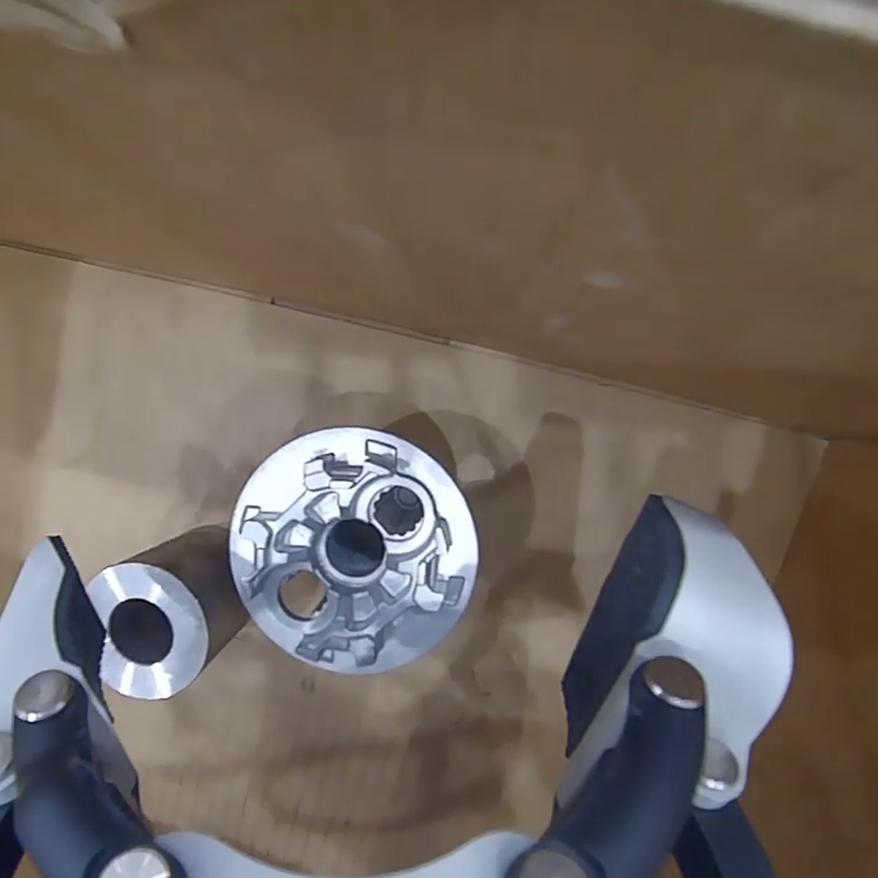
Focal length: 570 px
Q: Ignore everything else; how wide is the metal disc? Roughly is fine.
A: 2 inches.
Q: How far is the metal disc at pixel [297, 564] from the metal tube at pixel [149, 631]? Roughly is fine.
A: 2 inches.
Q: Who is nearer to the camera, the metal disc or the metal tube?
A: The metal disc.
